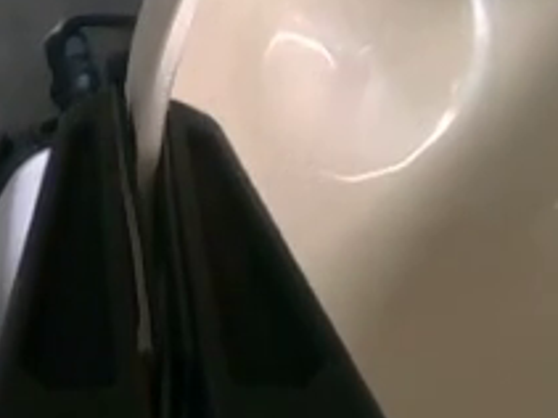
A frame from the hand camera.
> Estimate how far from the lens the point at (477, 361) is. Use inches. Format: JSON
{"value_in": 7.0}
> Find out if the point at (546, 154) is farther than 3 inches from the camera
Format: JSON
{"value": true}
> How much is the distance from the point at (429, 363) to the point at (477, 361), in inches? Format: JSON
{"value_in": 0.3}
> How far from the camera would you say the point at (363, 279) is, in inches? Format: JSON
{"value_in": 7.2}
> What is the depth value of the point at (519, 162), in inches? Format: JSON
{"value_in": 7.5}
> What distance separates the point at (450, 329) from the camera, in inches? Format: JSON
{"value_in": 7.1}
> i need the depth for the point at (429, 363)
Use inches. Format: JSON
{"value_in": 7.0}
